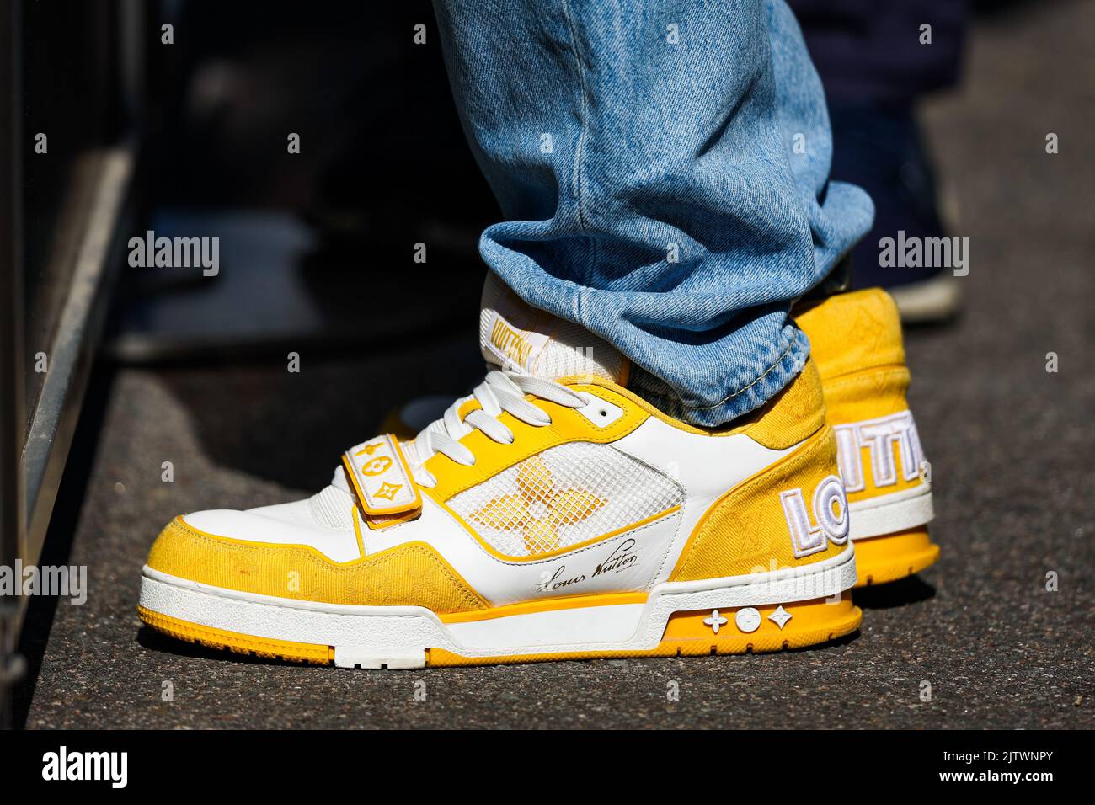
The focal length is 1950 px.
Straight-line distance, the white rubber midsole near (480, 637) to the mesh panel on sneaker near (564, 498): 7.0 cm.
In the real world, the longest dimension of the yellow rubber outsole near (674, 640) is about 31.0 cm.
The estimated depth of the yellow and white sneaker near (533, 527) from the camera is 83.2 cm.
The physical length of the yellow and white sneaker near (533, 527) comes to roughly 29.9 cm.
